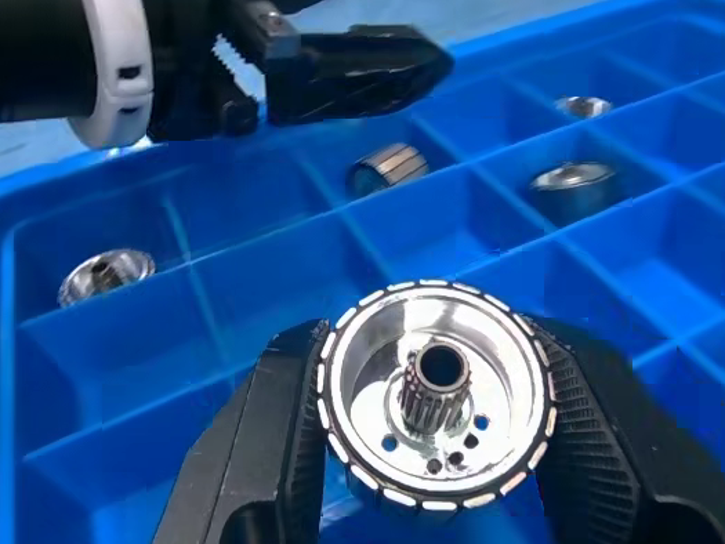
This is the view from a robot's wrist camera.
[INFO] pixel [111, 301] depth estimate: 160 mm
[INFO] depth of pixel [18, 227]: 178 mm
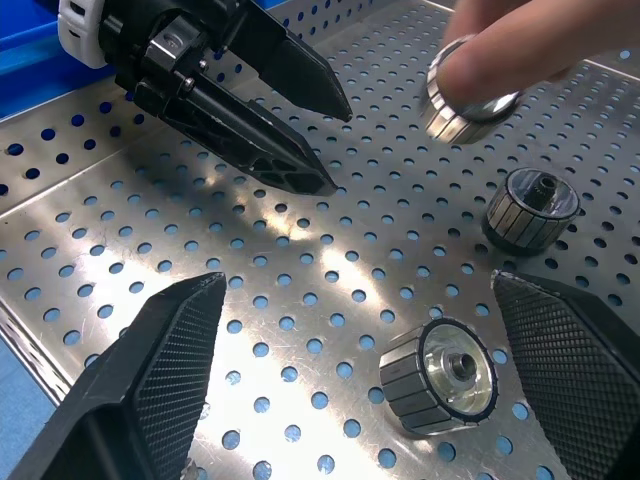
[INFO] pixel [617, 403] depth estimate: 61 mm
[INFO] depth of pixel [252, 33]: 200 mm
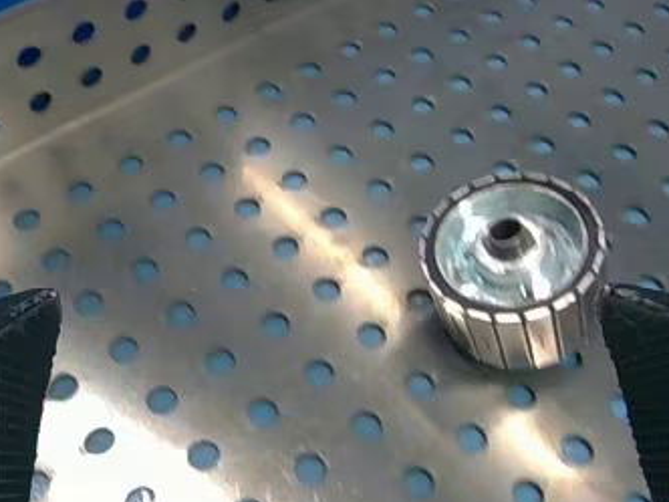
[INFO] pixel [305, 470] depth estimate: 178 mm
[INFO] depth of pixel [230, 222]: 215 mm
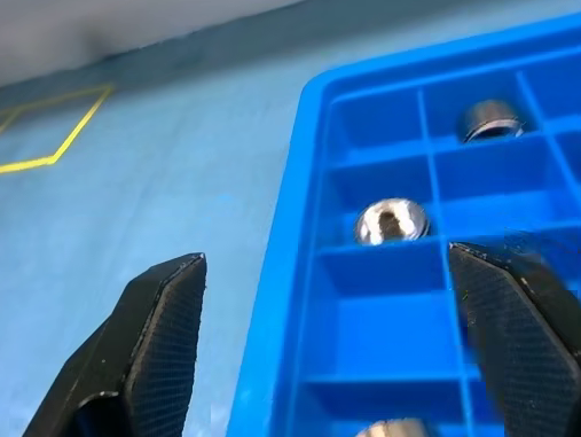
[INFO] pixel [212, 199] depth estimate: 323 mm
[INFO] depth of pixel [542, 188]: 216 mm
